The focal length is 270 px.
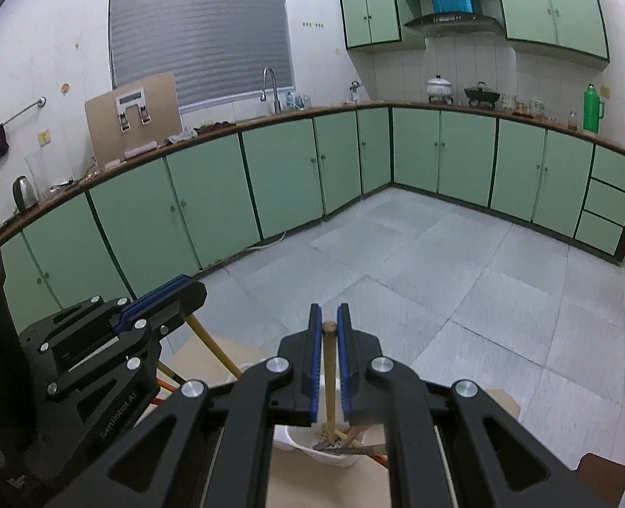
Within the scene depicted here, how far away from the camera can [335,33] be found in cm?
193.8

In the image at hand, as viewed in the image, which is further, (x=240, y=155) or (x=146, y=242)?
(x=240, y=155)

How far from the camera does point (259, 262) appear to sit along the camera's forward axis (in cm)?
161.1

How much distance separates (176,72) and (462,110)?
2.017 metres

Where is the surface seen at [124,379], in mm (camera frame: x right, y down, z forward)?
(-75, 49, 79)

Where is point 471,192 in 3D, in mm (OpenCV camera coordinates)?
(1217, -466, 1796)

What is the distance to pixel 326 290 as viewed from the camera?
1.323 m

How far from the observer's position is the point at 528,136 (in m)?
1.225

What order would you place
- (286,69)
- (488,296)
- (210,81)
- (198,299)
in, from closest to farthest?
(198,299)
(488,296)
(210,81)
(286,69)

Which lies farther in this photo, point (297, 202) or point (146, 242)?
point (297, 202)

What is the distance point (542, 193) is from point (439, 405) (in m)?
2.006

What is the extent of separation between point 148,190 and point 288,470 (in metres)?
1.316

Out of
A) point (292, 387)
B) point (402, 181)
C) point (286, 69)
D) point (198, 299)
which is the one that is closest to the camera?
point (292, 387)

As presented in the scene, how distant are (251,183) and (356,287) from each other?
826 mm

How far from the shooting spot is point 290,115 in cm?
149.0

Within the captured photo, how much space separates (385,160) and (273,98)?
3.560ft

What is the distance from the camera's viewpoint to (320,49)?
1.934 m

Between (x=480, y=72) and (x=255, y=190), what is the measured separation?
2090 mm

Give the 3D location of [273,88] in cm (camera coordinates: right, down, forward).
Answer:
(-31.7, -126.6, 180.5)

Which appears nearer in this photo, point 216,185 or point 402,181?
point 216,185

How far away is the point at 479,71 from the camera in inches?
62.46

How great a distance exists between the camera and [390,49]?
6.673ft

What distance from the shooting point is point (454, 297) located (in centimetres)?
114.0
